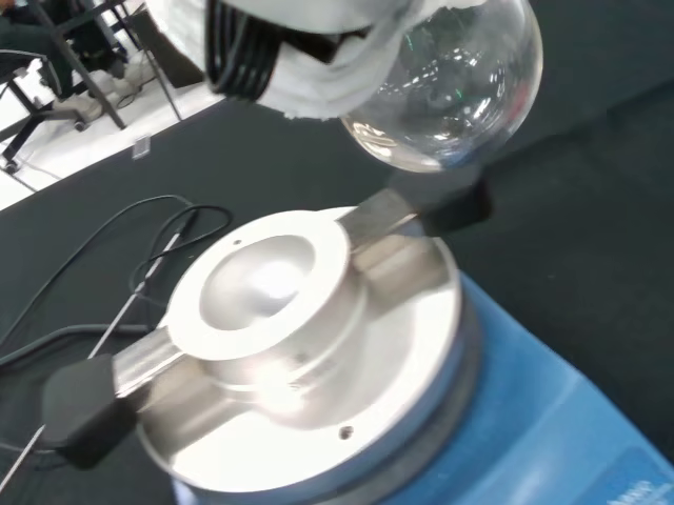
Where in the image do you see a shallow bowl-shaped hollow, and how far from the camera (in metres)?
(261, 279), 0.264 metres

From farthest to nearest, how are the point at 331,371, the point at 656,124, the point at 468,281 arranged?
the point at 656,124 > the point at 468,281 > the point at 331,371

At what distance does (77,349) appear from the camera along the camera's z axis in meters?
0.472

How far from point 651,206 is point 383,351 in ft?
0.704

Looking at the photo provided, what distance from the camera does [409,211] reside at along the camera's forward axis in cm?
24.7

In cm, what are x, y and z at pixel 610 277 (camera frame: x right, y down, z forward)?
(14.1, 1.2, 33.8)

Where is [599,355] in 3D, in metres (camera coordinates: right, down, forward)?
(0.123, 0.048, 0.307)

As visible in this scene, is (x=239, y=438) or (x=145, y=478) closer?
(x=239, y=438)

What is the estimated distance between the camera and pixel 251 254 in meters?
0.266

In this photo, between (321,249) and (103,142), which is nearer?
(321,249)

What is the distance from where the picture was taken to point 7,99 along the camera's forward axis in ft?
10.837

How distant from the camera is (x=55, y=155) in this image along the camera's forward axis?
2.777m

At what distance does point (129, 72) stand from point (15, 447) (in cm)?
276.4

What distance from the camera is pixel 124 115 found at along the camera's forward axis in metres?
2.829

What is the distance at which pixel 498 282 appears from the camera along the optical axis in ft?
1.193

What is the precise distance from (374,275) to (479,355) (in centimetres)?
5.2

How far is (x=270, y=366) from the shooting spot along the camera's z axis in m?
0.223

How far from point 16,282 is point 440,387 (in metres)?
0.487
